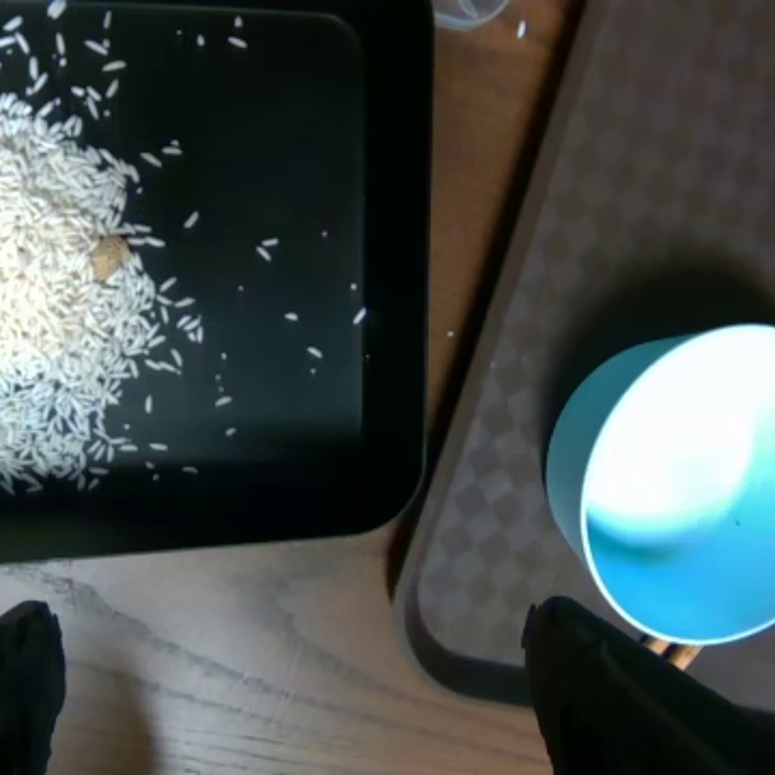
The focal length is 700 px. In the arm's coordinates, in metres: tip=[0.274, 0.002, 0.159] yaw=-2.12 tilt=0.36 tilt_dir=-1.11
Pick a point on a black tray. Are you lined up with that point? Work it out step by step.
Black tray: at (296, 115)
Where the gripper would land: (196, 412)
Offset right in the picture ≈ 0.034 m
Offset up in the picture ≈ 0.105 m
Picture right, in the arm's axes = (cos(yaw), sin(yaw)) = (cos(-2.12), sin(-2.12)) = (-0.522, -0.853)
Picture up, in the arm's axes = (-sin(yaw), cos(yaw)) = (0.853, -0.522)
Move = offset right × picture right + offset up × picture up = 0.034 × (-0.522, -0.853) + 0.105 × (0.853, -0.522) = (0.072, -0.084) m
New position = tip + move = (0.274, 0.002) + (0.072, -0.084) = (0.346, -0.082) m
Length of the move = √(0.072² + (-0.084)²) = 0.111 m
Lined up (within 0.02 m)? 0.111 ≥ 0.02, so no
